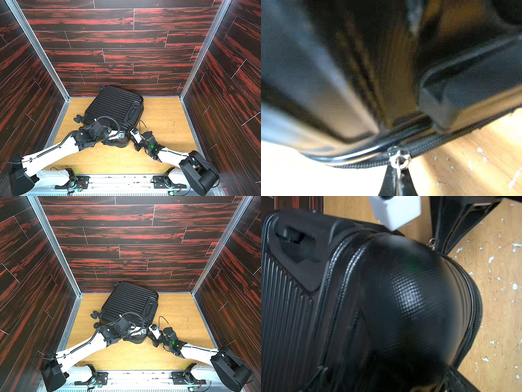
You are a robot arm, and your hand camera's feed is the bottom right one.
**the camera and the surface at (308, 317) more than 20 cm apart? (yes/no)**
no

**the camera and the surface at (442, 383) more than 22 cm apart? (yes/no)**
no

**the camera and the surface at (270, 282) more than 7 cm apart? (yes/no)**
yes

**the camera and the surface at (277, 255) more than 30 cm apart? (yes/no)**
no

